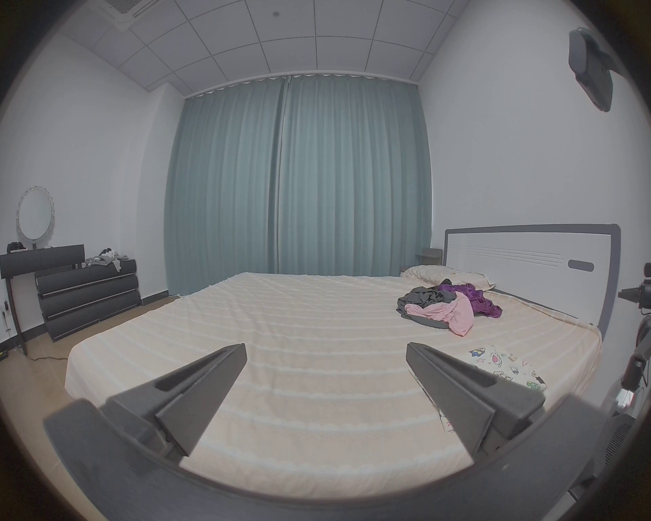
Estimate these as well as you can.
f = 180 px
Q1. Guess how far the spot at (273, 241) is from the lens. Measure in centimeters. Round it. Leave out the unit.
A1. 180

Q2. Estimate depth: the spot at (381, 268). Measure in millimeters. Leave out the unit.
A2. 1856

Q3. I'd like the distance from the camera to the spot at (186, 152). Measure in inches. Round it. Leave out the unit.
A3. 66

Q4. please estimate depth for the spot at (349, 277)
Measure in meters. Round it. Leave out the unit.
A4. 1.48

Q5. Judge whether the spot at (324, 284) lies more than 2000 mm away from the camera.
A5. Nope

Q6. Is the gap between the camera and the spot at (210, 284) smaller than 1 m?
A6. Nope

